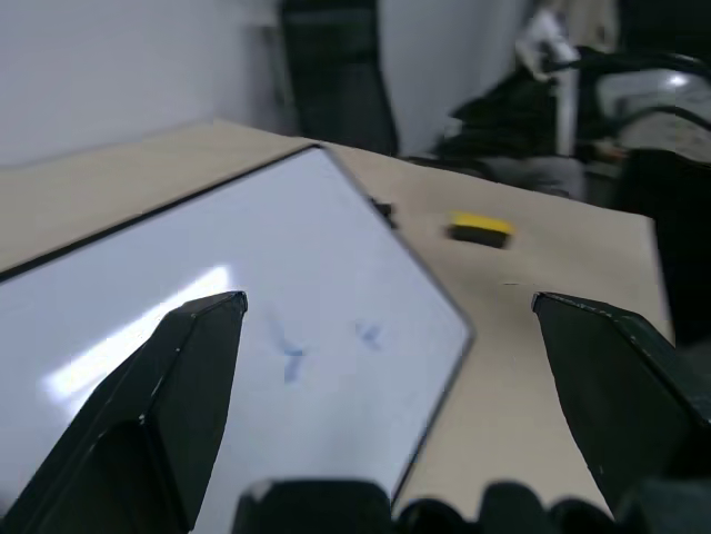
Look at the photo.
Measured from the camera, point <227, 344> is 4 in away.
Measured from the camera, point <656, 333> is 3 in away.
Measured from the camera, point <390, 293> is 13 in away.
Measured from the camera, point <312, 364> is 10 in away.
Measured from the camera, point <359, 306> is 12 in away.
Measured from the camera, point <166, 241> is 9 in away.
